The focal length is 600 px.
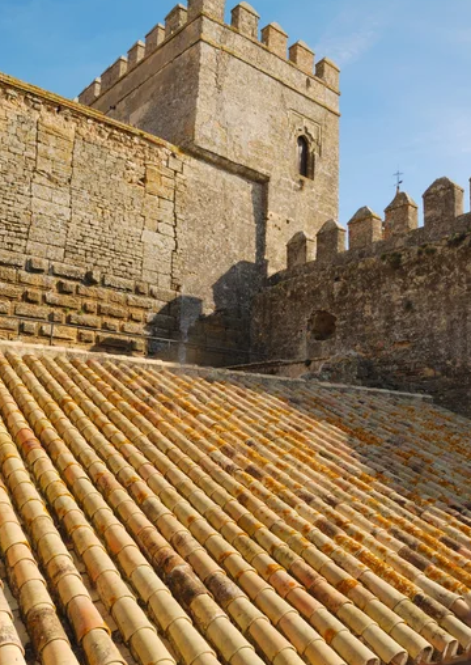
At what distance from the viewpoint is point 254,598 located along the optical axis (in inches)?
132

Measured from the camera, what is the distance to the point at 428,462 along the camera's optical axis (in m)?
6.63

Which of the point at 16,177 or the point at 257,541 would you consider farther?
the point at 16,177

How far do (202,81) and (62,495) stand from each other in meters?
11.3

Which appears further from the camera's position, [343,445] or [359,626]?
[343,445]

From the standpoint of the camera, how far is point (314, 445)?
6122 mm

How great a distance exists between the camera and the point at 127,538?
3486 millimetres

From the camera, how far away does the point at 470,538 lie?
4882mm

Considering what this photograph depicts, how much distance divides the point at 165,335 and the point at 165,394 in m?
5.49

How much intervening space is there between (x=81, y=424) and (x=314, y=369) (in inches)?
269

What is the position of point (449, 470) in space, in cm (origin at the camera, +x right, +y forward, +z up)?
(235, 656, -151)

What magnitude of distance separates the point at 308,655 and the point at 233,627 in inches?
16.1

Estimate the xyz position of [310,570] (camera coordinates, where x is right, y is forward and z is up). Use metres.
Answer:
(0.47, 3.75, -1.49)

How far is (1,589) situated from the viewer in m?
2.77

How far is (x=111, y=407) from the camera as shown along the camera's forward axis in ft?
17.8

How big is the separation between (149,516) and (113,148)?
9103 mm

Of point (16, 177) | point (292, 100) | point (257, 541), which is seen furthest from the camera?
point (292, 100)

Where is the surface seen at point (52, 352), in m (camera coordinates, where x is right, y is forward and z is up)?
(-1.99, 6.59, -0.22)

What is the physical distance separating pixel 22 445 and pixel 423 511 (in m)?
3.37

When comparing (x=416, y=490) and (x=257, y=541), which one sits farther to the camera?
(x=416, y=490)

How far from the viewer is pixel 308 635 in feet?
10.1

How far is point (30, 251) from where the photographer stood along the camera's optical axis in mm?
10189

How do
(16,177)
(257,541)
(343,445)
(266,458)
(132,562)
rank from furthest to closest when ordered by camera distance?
(16,177) > (343,445) > (266,458) > (257,541) > (132,562)
